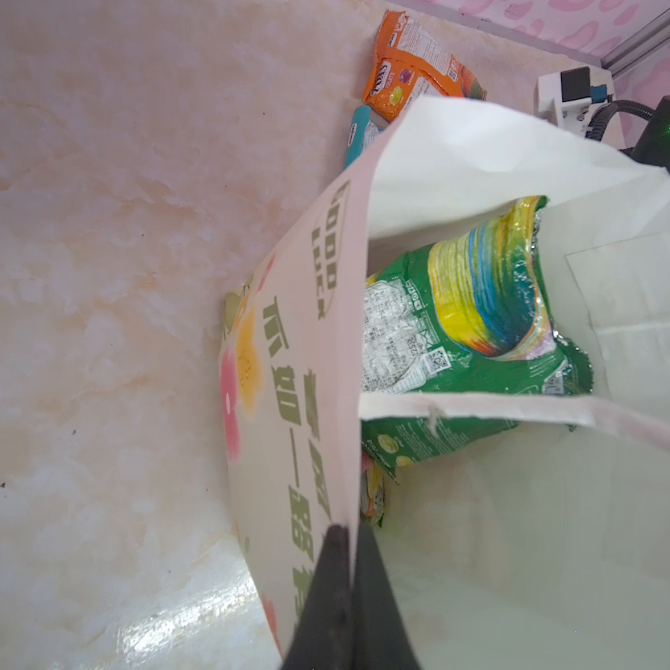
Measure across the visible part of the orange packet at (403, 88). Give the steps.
Real size ≈ 10.6 cm
Edges: (380, 115), (442, 47)
Apparent size = √((442 - 380)² + (115 - 47)²) = 92 px
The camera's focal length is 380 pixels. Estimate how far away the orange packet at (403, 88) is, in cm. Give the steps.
Depth = focal length × real size / apparent size = 380 × 10.6 / 92 = 43.8 cm
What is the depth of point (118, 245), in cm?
29.6
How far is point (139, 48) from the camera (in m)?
0.321
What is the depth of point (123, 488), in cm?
27.9
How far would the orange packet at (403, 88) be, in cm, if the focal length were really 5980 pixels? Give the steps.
Depth = focal length × real size / apparent size = 5980 × 10.6 / 92 = 689.0 cm
